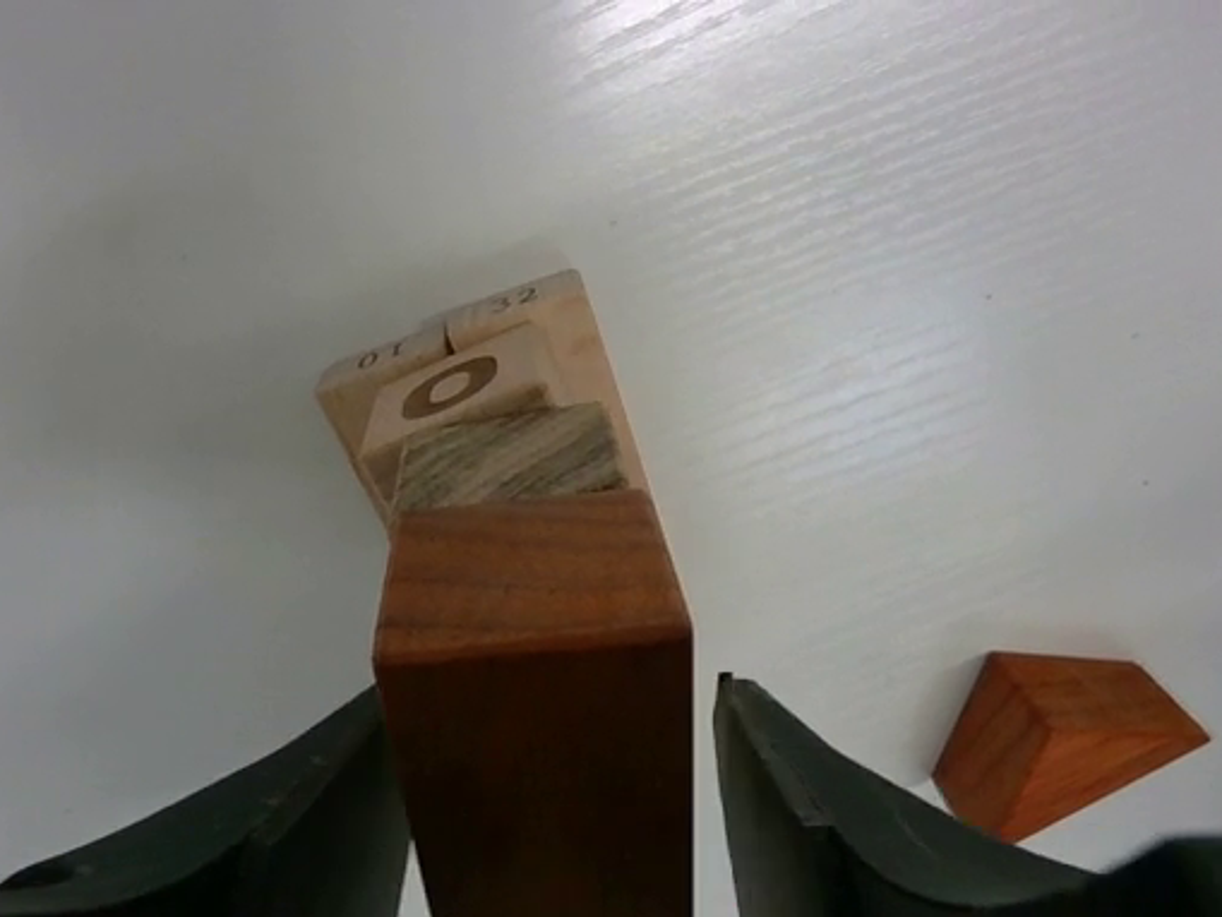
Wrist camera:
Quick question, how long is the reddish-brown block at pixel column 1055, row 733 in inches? About 2.2 inches.
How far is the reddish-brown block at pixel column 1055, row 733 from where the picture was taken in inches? About 8.0 inches.
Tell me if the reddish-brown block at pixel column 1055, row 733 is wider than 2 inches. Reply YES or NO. NO.
